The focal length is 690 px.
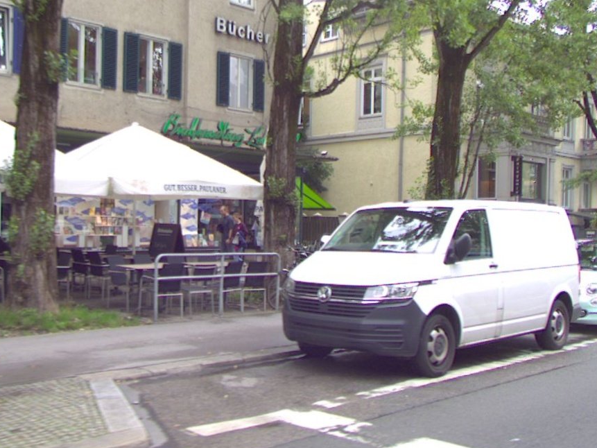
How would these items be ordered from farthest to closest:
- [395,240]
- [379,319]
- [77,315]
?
[77,315] → [395,240] → [379,319]

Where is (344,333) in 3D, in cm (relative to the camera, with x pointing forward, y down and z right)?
(754, 113, 48)

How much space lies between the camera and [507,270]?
878 centimetres

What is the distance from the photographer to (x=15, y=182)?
9539 mm

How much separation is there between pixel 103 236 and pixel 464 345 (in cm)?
1273

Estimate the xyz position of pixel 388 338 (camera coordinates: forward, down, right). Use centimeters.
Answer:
(733, 113, 90)

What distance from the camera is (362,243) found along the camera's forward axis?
28.1 ft

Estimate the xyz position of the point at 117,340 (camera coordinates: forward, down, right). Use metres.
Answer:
(8.56, 1.43, -2.31)

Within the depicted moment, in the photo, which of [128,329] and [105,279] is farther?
[105,279]

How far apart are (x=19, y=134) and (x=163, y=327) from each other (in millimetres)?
3479

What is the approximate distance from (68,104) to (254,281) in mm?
8492

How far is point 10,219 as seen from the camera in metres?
9.52

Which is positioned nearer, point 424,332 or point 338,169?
point 424,332

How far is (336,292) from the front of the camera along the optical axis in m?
7.65

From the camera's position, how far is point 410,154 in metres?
30.7

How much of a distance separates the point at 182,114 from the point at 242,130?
7.63ft

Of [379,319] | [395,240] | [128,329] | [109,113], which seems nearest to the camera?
[379,319]

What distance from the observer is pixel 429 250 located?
789 cm

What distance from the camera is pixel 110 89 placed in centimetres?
1827

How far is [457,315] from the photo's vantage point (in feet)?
26.4

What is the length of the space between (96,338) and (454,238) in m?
4.50

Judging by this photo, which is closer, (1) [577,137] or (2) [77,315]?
(2) [77,315]

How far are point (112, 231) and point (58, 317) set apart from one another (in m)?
8.83
